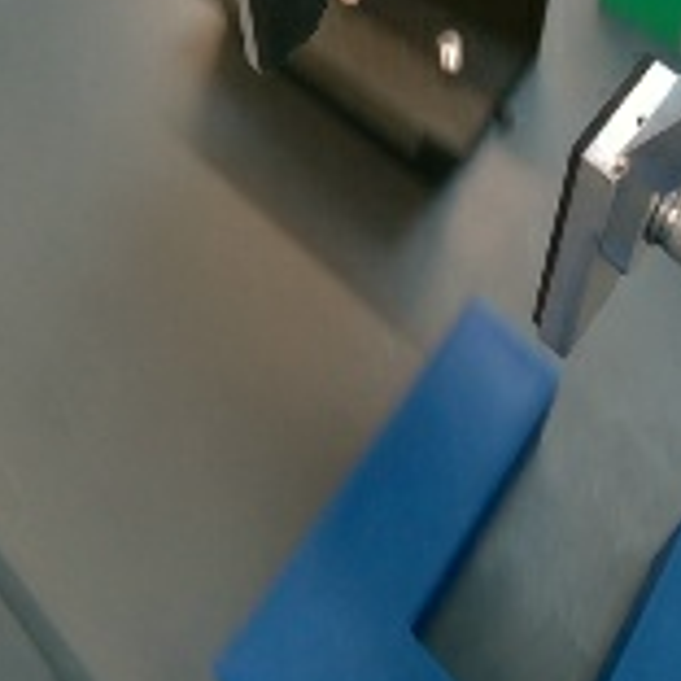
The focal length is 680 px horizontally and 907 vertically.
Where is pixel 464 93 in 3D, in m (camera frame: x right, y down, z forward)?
(0.047, -0.070, 0.253)

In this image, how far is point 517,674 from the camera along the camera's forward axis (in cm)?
18.2

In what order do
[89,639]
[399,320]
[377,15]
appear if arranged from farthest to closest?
[377,15], [399,320], [89,639]

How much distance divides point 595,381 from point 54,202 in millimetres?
197

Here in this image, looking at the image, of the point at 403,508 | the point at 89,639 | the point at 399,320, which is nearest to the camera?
the point at 403,508

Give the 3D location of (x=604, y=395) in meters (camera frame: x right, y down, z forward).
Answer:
(0.083, 0.013, 0.211)

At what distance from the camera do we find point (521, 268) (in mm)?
231

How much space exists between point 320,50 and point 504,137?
0.077 metres

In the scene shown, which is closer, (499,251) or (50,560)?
(50,560)

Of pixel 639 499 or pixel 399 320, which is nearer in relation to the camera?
pixel 639 499

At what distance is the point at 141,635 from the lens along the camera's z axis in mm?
193

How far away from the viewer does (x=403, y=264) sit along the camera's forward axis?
9.22 inches

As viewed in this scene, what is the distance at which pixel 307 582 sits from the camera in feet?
0.542

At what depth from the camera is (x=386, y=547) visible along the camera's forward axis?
0.548ft

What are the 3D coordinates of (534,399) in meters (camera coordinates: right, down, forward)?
(0.052, 0.012, 0.179)

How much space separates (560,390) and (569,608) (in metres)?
0.051

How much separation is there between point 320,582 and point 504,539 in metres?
0.060

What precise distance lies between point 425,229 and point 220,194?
0.076 meters

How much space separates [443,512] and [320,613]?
0.035 m

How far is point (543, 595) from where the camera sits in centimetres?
18.9

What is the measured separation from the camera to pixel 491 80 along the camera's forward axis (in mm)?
255

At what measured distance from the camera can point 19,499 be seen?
211mm

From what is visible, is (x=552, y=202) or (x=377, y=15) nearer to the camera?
(x=552, y=202)
